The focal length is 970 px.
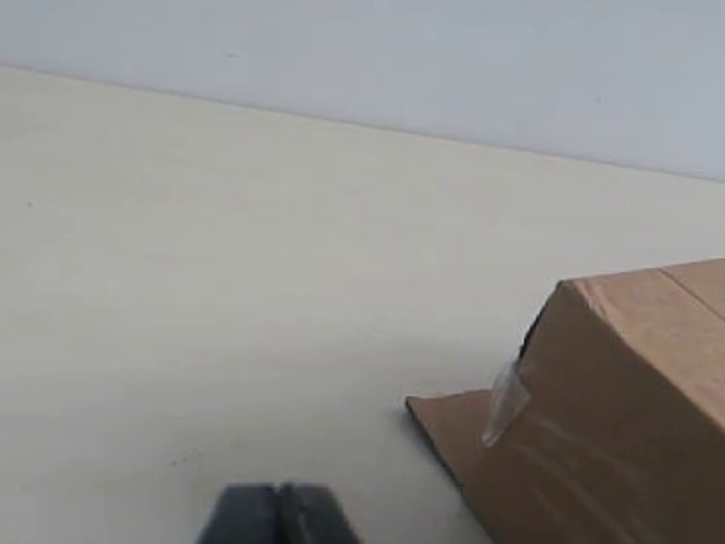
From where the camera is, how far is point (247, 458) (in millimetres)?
383

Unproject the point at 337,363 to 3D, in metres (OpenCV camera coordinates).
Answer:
(-0.011, 0.043, 0.450)

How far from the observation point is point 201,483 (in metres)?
0.367

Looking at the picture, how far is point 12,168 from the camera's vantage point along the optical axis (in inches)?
21.33

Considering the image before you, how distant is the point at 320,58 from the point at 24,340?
32.2 cm

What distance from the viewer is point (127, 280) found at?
47.1cm

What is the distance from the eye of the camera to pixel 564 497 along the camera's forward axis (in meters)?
0.338

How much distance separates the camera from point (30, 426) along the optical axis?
0.373m

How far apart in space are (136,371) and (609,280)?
0.200 meters

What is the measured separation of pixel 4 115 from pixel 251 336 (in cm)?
25.8

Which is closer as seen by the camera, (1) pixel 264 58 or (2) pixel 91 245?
(2) pixel 91 245

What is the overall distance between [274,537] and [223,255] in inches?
16.40

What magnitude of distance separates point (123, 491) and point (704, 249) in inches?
16.40

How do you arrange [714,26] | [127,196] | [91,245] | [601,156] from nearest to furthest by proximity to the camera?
[91,245] → [127,196] → [714,26] → [601,156]

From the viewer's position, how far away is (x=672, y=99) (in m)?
0.685

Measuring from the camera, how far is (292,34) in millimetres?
648

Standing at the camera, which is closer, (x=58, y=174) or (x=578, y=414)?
(x=578, y=414)

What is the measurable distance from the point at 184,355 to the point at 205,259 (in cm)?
8.5

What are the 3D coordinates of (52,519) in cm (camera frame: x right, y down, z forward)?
(-11.1, 8.8, 33.7)

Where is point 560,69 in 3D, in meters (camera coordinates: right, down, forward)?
(0.131, -0.135, 0.668)

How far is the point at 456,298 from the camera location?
51.9 centimetres

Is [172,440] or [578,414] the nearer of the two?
[578,414]

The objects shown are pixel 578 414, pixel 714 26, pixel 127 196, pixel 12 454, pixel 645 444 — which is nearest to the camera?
pixel 645 444
